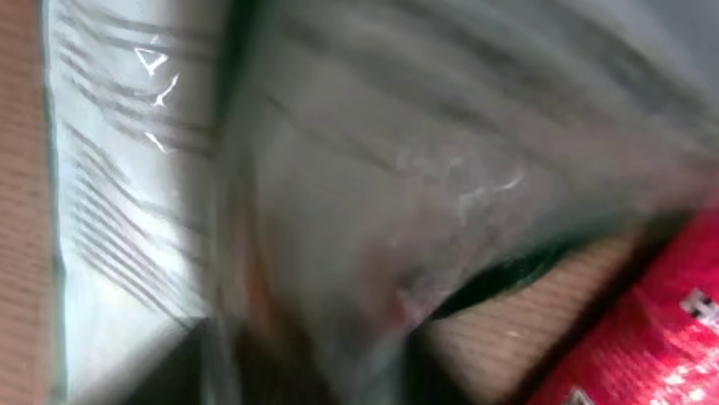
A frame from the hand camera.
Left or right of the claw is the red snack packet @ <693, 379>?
right
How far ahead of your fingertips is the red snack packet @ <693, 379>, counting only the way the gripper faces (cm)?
1.4
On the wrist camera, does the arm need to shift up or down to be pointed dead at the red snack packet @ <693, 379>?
down
